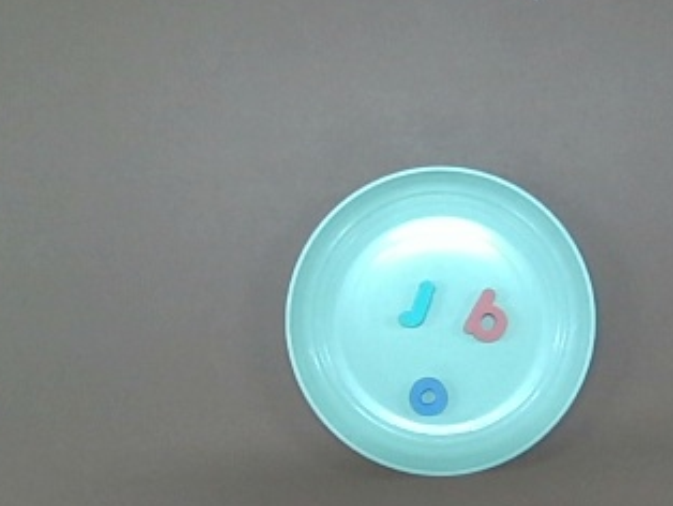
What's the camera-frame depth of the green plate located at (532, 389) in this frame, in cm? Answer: 53.3
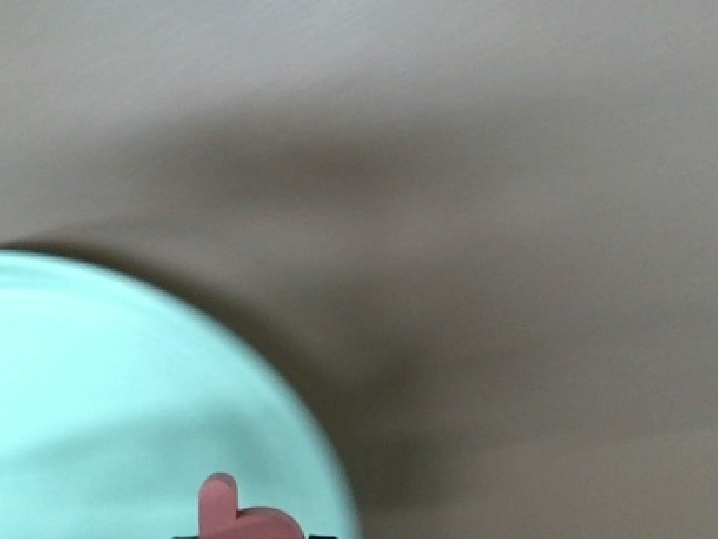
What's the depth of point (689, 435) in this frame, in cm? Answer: 22.5
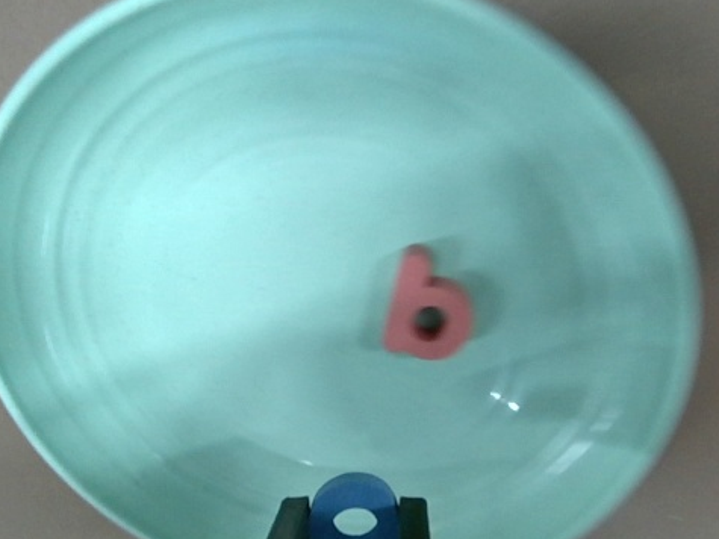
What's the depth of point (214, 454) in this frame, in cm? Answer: 20.2
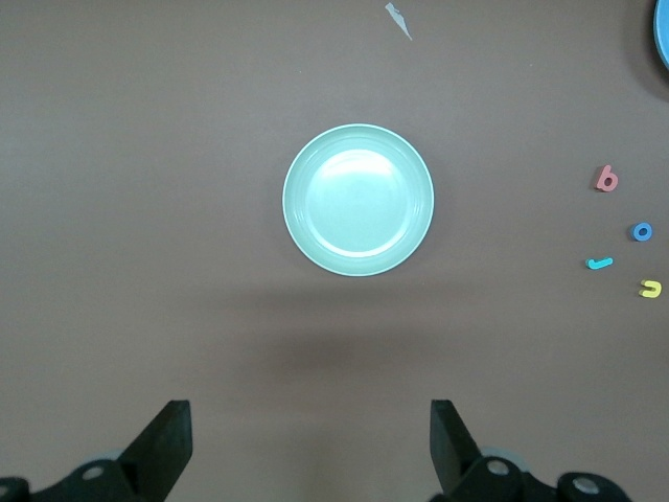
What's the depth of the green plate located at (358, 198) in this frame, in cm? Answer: 55.0
